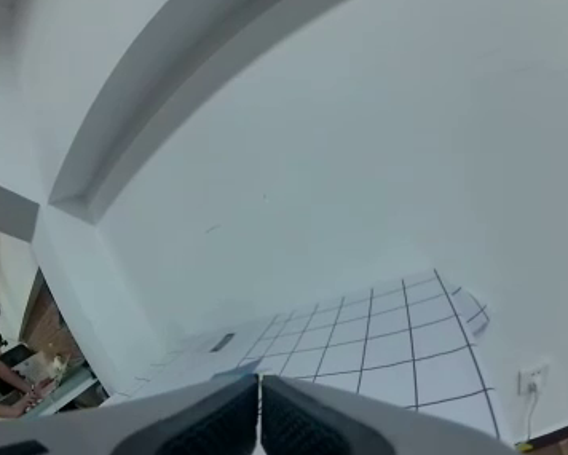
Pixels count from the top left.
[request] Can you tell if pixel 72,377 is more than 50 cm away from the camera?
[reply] yep
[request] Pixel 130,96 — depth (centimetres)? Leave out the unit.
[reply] 57.0
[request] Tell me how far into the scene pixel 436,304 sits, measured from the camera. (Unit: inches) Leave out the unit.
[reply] 13.1
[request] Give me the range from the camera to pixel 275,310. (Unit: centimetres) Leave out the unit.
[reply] 60.6
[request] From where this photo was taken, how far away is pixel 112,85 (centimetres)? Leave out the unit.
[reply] 49.3
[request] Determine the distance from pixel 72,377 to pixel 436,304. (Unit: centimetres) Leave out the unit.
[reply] 166.4
